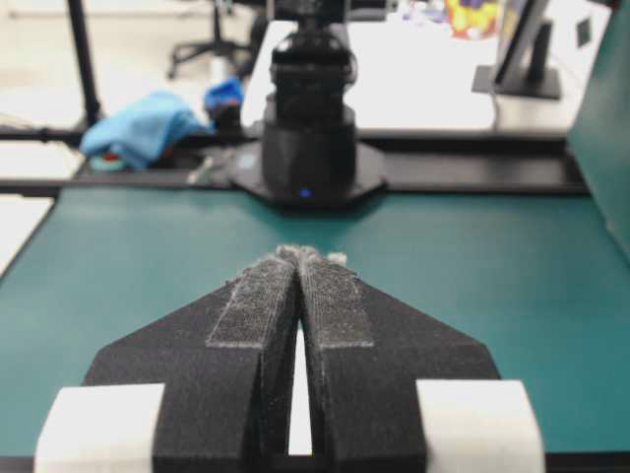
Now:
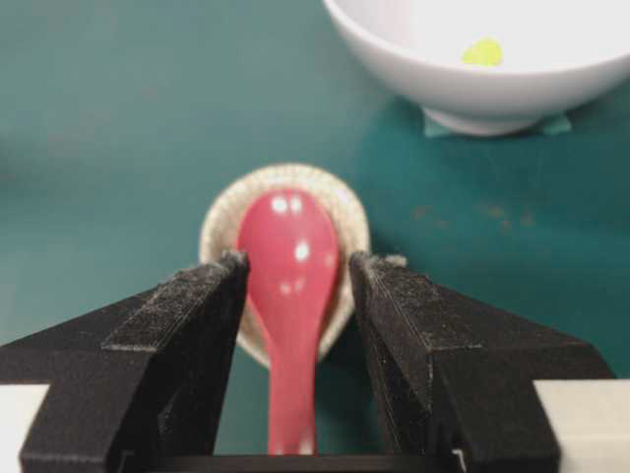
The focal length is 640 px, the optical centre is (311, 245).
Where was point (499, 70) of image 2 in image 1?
out of view
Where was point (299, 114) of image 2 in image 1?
out of view
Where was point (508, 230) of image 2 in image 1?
out of view
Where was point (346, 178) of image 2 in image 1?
out of view
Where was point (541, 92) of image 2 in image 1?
out of view
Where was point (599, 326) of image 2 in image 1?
out of view
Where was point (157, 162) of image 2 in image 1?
out of view
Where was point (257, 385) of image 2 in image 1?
out of view
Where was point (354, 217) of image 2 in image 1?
out of view
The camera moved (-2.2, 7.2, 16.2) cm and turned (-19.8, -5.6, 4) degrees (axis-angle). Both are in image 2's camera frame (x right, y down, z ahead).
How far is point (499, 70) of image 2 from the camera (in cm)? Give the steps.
In image 1: out of view, so can't triangulate
Estimated depth ≈ 22.0 cm
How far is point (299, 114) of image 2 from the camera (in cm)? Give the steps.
In image 1: out of view, so can't triangulate
Estimated depth ≈ 32.3 cm
